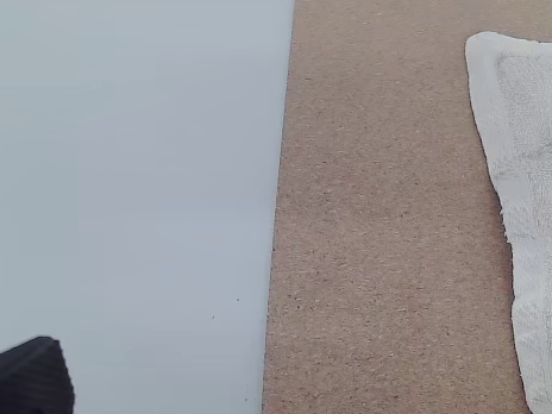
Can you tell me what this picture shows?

A smooth pale surface lies beside a speckled brown board with a white cloth on its right side, and a dark object pokes into the bottom-left corner.

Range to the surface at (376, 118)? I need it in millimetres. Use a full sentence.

The surface at (376, 118) lies at roughly 368 mm from the camera.

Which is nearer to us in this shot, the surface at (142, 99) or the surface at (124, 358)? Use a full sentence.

Out of the surface at (142, 99) and the surface at (124, 358), closest to the camera is the surface at (124, 358).

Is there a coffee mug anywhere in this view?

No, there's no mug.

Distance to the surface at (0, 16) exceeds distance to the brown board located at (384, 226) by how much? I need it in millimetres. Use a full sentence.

How much farther the surface at (0, 16) is than the brown board located at (384, 226) from the camera: 145 mm.

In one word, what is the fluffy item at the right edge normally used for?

Drying

